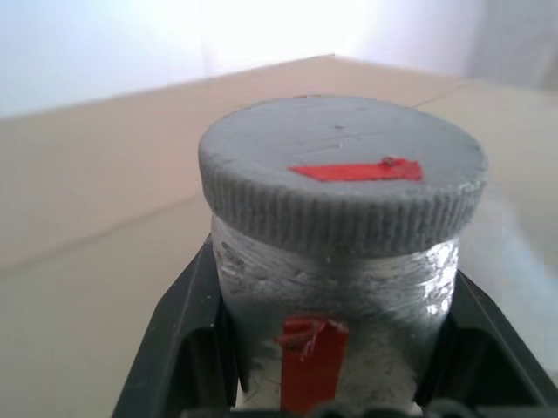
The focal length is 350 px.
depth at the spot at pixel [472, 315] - 6.2 cm
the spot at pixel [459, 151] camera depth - 6.0 cm
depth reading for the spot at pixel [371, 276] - 5.3 cm
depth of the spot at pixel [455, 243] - 5.9 cm
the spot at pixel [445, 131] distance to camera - 6.5 cm
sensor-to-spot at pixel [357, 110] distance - 7.3 cm
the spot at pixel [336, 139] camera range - 6.2 cm
